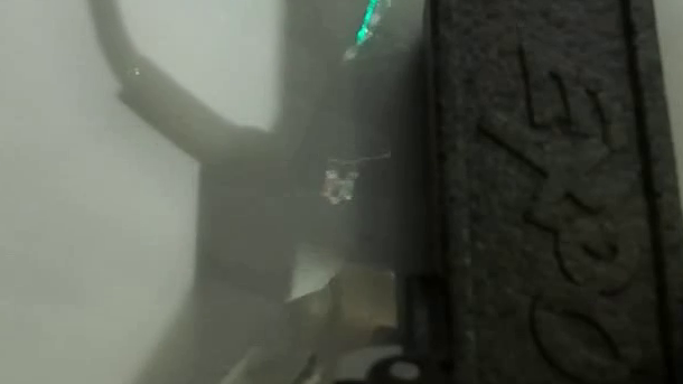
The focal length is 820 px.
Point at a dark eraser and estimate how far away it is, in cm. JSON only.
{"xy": [558, 234], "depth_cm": 15.4}
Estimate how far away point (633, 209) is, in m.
0.157
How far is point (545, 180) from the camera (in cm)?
15.8
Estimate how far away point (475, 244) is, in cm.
15.3
